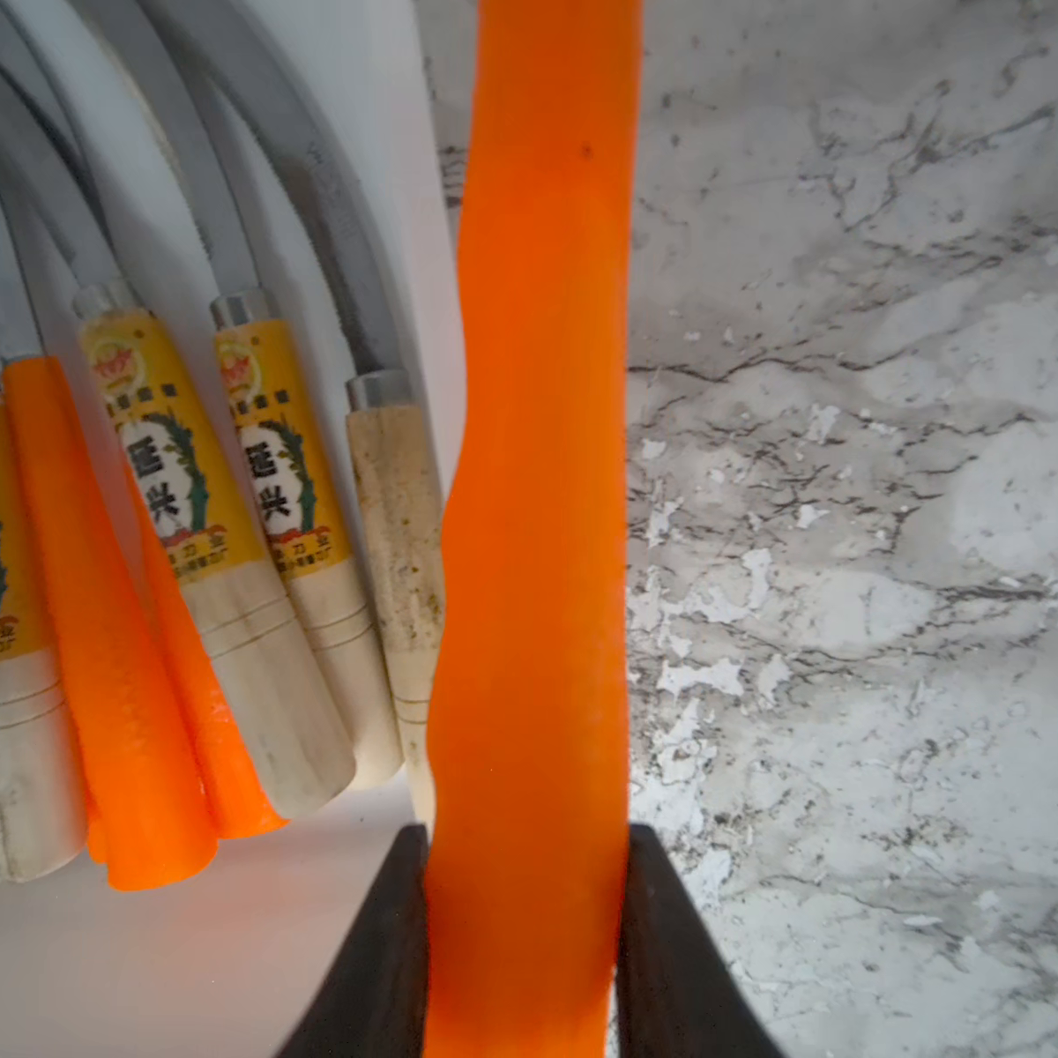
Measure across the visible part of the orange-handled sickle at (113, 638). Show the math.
True span ≈ 14.3 cm
Edge pixels: (50, 358), (168, 883)
Apparent span = √((168 − 50)² + (883 − 358)²) = 538 px
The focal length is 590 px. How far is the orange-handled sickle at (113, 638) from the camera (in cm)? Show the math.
Distance = focal length × true span ÷ apparent span = 590 × 14.3 ÷ 538 = 15.7 cm
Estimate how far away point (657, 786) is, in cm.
20.1
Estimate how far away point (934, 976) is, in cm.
21.2
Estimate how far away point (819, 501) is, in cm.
17.7
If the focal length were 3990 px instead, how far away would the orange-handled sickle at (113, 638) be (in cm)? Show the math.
Distance = focal length × true span ÷ apparent span = 3990 × 14.3 ÷ 538 = 106.1 cm
